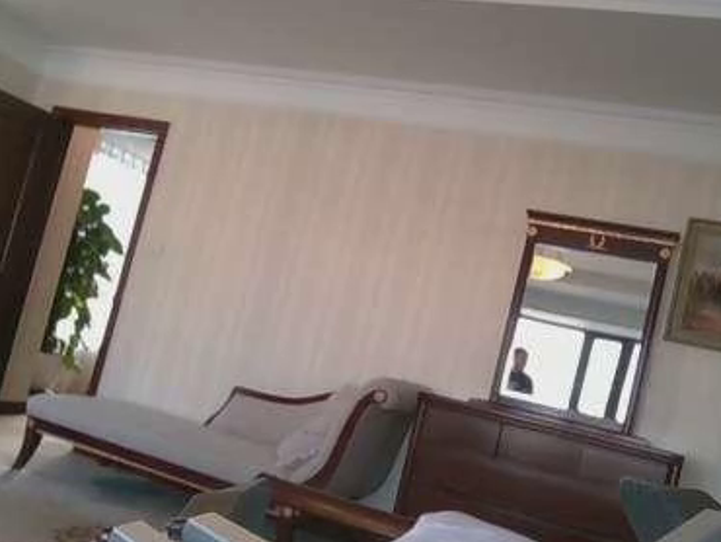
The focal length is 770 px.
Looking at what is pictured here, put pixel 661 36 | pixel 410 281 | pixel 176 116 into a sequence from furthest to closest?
1. pixel 176 116
2. pixel 410 281
3. pixel 661 36

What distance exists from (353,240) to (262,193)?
2.124 feet

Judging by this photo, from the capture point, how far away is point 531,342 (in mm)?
3697

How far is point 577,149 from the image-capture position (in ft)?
12.625

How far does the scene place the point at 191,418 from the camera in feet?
14.193

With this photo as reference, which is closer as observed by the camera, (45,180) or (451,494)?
(451,494)

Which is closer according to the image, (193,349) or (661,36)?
(661,36)

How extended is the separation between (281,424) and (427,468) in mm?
961

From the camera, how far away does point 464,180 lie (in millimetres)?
4031

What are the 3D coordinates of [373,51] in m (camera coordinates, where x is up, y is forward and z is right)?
(1.092, 3.909, 0.066)

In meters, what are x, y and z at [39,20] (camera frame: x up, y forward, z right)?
(1.481, 4.747, -1.897)

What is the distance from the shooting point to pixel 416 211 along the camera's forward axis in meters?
4.096

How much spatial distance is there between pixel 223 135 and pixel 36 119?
4.209ft

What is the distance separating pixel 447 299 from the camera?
3935 millimetres

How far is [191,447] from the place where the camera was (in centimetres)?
354.4

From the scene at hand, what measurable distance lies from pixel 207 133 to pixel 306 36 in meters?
1.042

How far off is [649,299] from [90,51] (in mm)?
3771

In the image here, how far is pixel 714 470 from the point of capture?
10.895 feet

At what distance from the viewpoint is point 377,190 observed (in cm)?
420.0

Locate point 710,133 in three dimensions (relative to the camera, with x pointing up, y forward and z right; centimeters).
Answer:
(65.9, 362.6, 167.4)

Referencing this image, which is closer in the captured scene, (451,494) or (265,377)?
(451,494)

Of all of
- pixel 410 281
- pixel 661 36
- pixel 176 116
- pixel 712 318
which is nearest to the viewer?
pixel 661 36

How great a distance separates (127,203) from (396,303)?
199.4 centimetres
